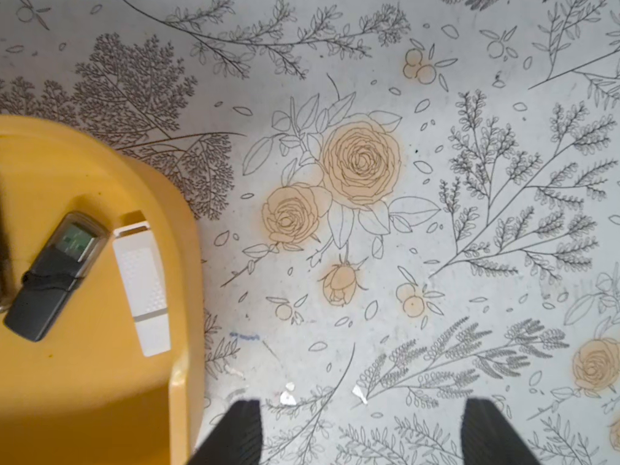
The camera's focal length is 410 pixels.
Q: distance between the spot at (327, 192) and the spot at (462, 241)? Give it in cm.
7 cm

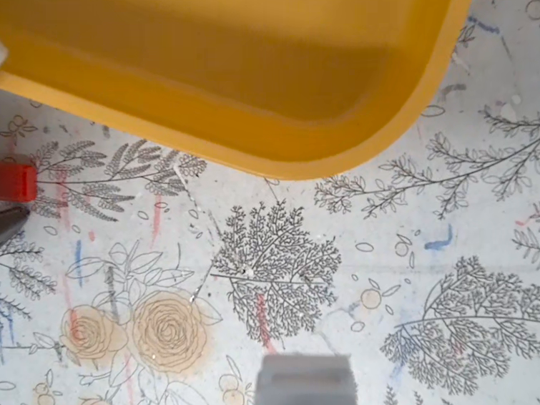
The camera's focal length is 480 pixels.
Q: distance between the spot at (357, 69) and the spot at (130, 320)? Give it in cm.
16 cm

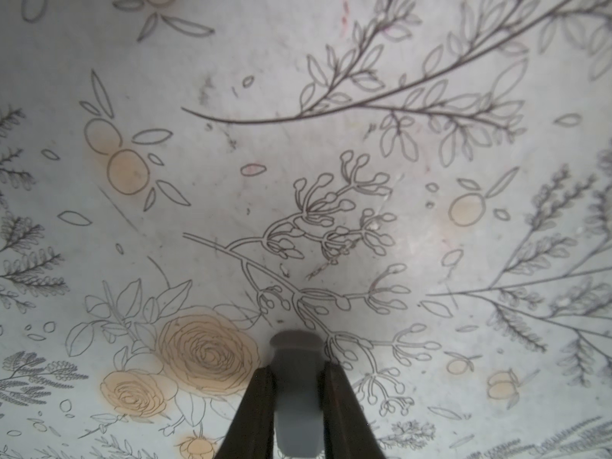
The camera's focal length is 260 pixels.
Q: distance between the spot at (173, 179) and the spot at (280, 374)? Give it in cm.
7 cm

